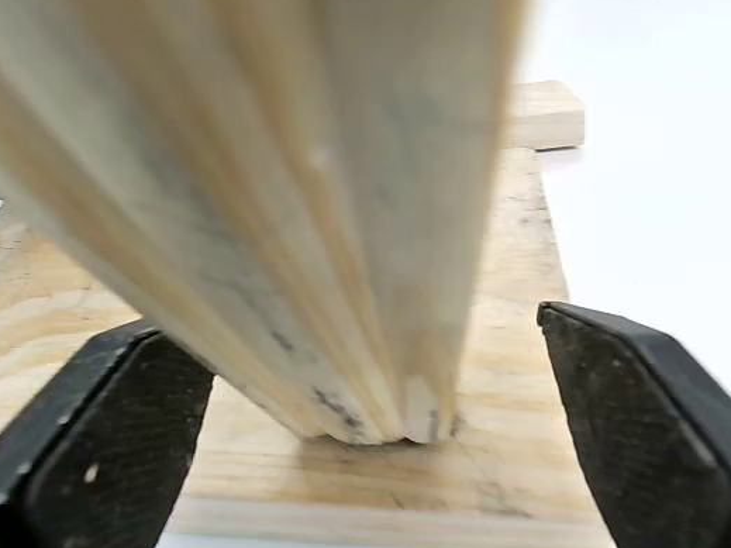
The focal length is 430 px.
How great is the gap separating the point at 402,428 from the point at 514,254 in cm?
8.2

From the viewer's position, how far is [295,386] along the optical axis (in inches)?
3.03

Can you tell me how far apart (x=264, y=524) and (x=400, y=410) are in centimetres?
4.8

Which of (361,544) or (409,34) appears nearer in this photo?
(409,34)

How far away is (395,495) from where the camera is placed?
100mm

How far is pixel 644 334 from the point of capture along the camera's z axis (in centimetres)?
6.5

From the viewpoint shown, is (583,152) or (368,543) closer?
(368,543)

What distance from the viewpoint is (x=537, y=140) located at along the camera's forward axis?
0.675ft

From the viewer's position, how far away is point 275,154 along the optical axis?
0.153ft

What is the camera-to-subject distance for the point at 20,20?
39mm

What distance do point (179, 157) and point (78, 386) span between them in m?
0.04

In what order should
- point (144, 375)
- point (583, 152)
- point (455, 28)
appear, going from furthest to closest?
point (583, 152) > point (144, 375) > point (455, 28)

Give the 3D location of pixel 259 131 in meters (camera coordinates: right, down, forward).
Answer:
(-0.011, -0.015, 0.045)

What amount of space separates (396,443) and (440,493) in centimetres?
1.5

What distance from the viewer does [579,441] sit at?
7.7 cm

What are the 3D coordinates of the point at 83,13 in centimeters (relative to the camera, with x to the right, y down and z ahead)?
(-2.4, -2.2, 3.8)

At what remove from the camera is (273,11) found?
0.128 feet

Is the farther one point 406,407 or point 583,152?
point 583,152

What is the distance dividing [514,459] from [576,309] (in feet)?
0.13

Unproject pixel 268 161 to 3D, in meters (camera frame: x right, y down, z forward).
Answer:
(-0.010, -0.012, 0.047)

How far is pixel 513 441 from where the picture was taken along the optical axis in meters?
0.10

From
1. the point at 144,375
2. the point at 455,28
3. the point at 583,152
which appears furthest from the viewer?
the point at 583,152

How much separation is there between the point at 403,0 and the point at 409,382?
2.31 inches
